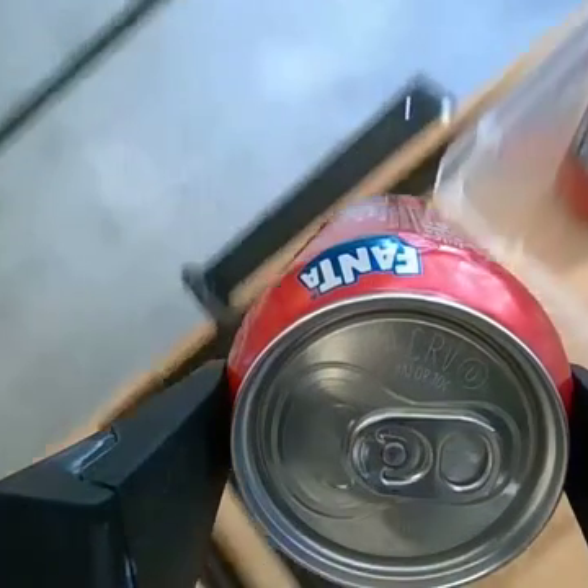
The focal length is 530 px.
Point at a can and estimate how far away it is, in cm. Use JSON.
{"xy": [402, 368], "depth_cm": 8.6}
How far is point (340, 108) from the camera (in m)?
1.327
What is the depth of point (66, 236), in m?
1.424
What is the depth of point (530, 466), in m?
0.086
